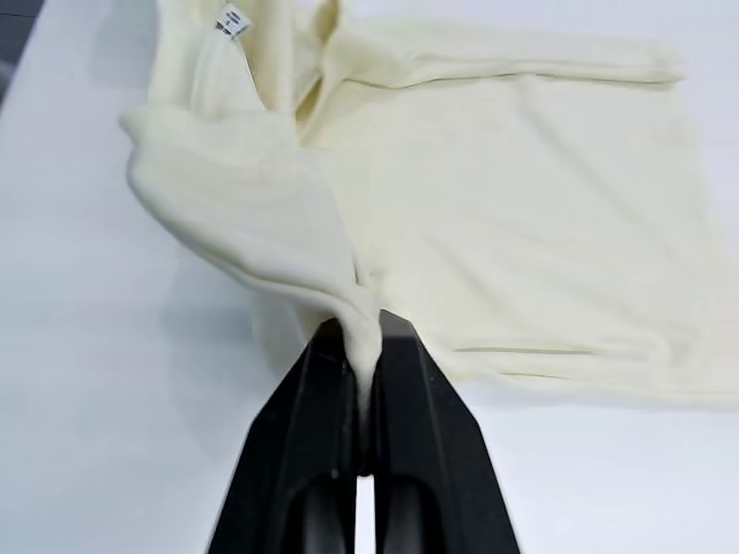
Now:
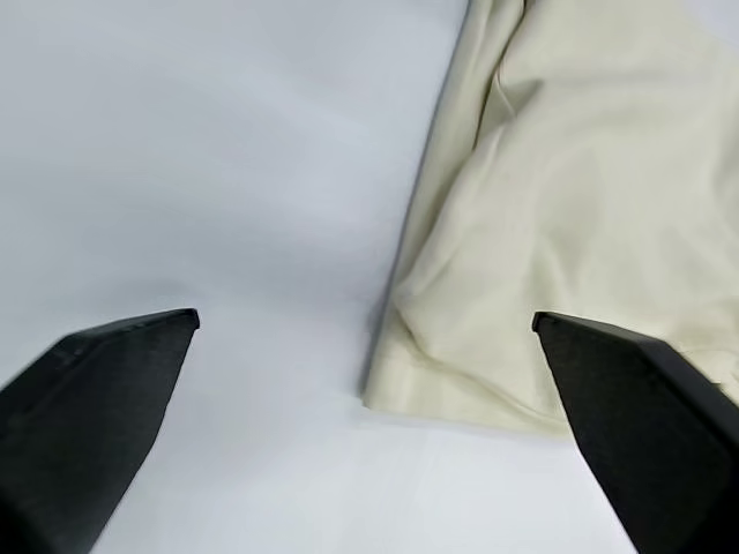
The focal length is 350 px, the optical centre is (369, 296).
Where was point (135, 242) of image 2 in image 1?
[121, 286]
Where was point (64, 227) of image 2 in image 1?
[81, 286]
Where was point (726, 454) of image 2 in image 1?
on the gripper
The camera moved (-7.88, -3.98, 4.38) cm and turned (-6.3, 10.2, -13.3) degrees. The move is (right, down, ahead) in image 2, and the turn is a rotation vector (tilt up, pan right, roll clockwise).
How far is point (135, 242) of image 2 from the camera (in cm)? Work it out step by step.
Same point in image 1: (121, 286)
Lens distortion: small
Corrected for the turn = (121, 286) rotated by (6.3, -10.2, 13.3) degrees = (23, 167)
Parallax in x = 23 − 135 = -112 px
Pixels from centre = 23 − 369 = -346 px
Depth = (focal length × move right − pixels from centre × move ahead) / parallax = (350 × (-7.88) − (-346) × 4.38) / (-112) = (-2758 − (-1515.48)) / (-112) = -1242.52 / (-112) = 11.1 cm
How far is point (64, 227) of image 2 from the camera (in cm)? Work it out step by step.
Same point in image 1: (81, 286)
Lens distortion: small
Corrected for the turn = (81, 286) rotated by (6.3, -10.2, 13.3) degrees = (-33, 153)
Parallax in x = -33 − 64 = -97 px
Pixels from centre = -33 − 369 = -402 px
Depth = (focal length × move right − pixels from centre × move ahead) / parallax = (350 × (-7.88) − (-402) × 4.38) / (-97) = (-2758 − (-1760.76)) / (-97) = -997.24 / (-97) = 10.3 cm
